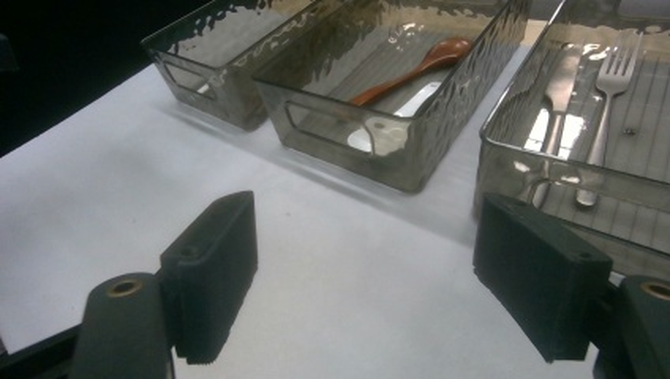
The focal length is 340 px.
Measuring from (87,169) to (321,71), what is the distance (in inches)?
11.04

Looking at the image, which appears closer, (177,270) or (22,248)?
(177,270)

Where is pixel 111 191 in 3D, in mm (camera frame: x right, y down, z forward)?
(-226, 1, 347)

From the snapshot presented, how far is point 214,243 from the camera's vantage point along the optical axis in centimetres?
7.1

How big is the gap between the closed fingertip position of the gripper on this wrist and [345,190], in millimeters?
174

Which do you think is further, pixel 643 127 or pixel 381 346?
pixel 643 127

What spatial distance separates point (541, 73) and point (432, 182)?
0.140 meters

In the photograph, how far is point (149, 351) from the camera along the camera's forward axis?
5.0cm

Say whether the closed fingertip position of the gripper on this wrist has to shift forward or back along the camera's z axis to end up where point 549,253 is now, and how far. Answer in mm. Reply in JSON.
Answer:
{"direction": "back", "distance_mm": 41}

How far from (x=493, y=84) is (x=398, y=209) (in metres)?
0.174

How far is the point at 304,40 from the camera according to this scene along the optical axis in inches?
12.58

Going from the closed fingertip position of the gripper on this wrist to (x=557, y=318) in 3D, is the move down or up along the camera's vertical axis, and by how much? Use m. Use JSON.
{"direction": "down", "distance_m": 0.018}

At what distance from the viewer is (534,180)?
18.4 centimetres

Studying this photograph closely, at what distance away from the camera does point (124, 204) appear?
33.0 cm

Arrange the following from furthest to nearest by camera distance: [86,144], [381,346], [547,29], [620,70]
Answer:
[86,144], [620,70], [547,29], [381,346]

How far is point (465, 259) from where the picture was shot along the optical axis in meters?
0.227

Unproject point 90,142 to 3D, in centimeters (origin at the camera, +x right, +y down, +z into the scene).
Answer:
(-29.5, -5.8, 41.3)

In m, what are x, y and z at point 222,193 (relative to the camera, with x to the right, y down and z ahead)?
(-0.102, 0.002, 0.313)

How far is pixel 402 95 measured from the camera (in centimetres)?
34.9

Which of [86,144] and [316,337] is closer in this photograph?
[316,337]

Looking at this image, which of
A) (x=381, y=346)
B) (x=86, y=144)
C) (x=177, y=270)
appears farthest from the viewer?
(x=86, y=144)

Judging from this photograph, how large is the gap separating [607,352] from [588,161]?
9.50 inches

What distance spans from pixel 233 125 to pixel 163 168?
8.5 centimetres

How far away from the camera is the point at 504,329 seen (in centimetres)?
19.6

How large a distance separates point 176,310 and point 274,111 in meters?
0.249

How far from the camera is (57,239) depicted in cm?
31.8

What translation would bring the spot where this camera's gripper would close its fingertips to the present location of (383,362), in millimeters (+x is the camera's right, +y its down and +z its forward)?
(20, 91, 85)
